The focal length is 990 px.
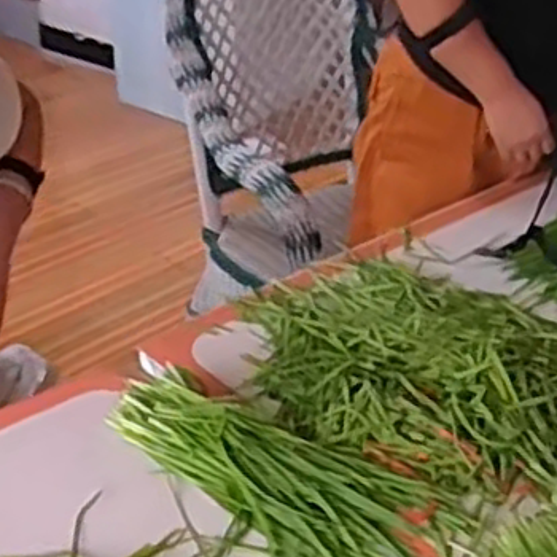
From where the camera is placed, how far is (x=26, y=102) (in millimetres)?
1263

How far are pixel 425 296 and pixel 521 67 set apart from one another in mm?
535

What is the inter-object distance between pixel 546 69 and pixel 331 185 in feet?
2.338

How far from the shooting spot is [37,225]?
9.546 feet

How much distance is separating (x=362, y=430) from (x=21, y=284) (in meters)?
1.745

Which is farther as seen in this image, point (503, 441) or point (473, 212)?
point (473, 212)

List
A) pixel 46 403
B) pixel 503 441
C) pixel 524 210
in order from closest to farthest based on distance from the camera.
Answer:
pixel 503 441, pixel 46 403, pixel 524 210

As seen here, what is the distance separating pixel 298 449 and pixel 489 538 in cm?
20.8

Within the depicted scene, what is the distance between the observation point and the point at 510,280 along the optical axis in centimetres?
133.8

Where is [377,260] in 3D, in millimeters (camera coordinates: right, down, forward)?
(137, -24, 1362)

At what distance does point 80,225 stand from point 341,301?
5.947 feet

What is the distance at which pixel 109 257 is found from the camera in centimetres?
280.5

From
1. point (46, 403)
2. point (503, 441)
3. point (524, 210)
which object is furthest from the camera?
point (524, 210)

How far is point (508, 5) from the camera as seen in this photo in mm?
1547

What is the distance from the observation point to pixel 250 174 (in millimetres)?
1824

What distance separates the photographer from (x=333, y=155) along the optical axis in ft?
7.515

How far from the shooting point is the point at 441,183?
156.3cm

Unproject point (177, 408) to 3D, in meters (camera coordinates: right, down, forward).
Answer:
(-0.102, 0.133, 1.018)

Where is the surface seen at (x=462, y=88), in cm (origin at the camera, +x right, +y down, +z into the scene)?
(25.9, -26.4, 141.0)

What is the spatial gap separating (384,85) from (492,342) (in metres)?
0.651

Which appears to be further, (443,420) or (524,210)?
(524,210)

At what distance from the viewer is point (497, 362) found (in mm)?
1063
